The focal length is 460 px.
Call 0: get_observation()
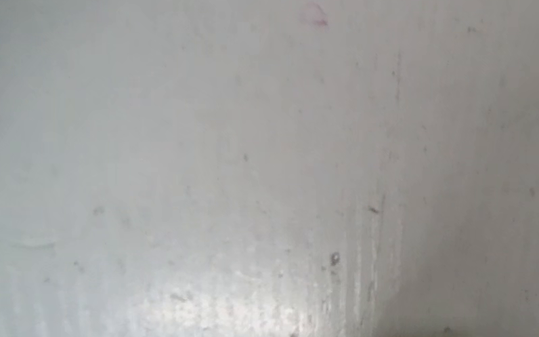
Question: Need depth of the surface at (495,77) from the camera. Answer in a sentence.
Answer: That's 0.079 meters.

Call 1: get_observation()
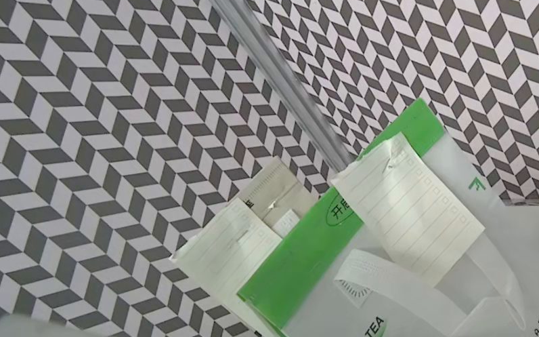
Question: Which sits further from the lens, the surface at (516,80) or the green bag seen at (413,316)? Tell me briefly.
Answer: The surface at (516,80).

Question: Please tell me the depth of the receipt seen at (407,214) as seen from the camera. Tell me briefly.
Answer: 0.325 meters, roughly.

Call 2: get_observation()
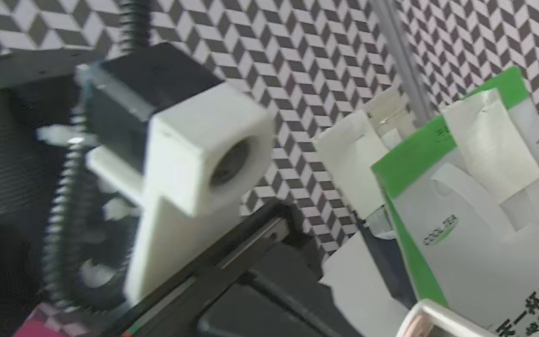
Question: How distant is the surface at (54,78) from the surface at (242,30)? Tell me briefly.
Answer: roughly 0.540 meters

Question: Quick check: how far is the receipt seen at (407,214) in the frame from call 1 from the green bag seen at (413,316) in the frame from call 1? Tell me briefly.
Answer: Estimated: 0.068 meters.

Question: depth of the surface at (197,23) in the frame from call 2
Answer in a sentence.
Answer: The camera is 0.717 meters from the surface at (197,23) in the frame from call 2.

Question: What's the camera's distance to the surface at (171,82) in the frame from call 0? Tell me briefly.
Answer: 0.098 meters.

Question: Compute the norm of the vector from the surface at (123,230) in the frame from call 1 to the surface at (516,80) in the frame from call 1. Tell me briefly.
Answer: About 0.519 meters apart.

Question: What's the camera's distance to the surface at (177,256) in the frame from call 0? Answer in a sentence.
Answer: That's 0.106 meters.

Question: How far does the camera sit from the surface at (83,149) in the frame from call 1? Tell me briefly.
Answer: Estimated at 0.646 meters.

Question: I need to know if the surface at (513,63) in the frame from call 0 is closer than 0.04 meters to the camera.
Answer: No.

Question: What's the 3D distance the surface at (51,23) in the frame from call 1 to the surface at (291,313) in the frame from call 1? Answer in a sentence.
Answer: The distance is about 0.478 meters.

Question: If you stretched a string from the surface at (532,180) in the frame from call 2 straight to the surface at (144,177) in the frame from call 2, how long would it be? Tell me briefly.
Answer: 0.374 meters or so.

